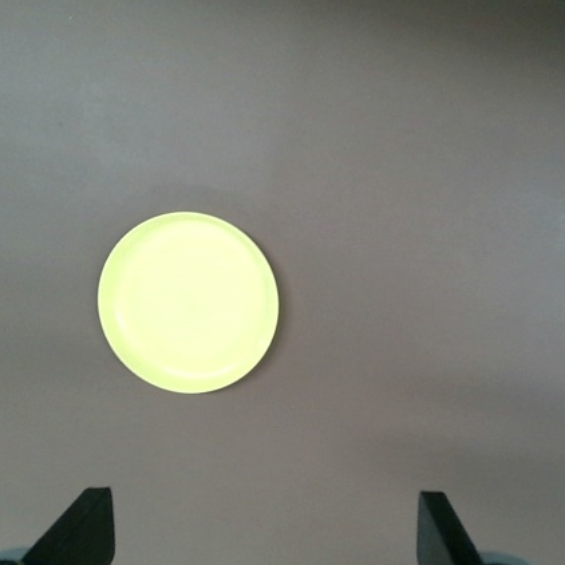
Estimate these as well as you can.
**Question:** Determine the physical width of the yellow plate seen at 188,293. Give it in cm. Roughly is fine. Leave out the unit.
**Answer:** 18

